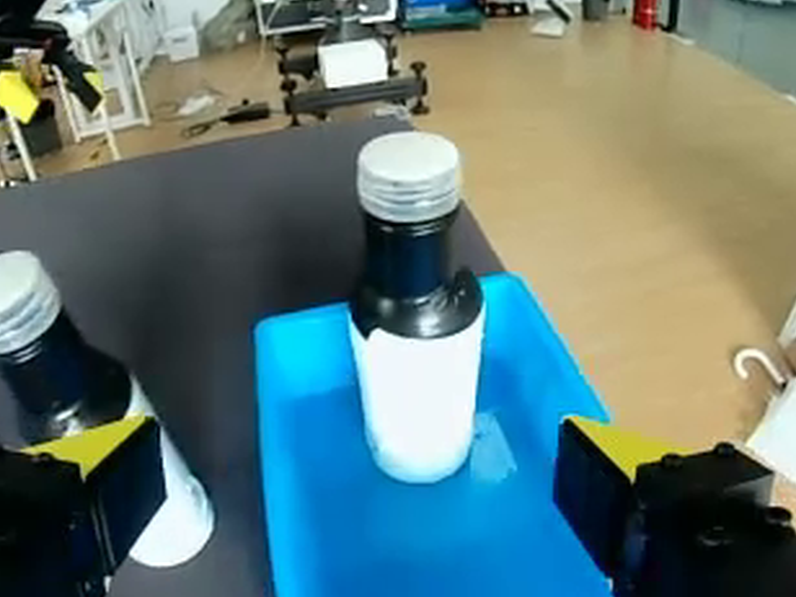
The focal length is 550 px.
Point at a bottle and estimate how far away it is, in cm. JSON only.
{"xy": [417, 308], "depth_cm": 22.4}
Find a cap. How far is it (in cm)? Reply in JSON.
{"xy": [404, 171], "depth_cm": 19.9}
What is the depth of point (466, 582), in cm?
24.6
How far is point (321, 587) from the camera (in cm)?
24.4
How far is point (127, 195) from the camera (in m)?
0.61
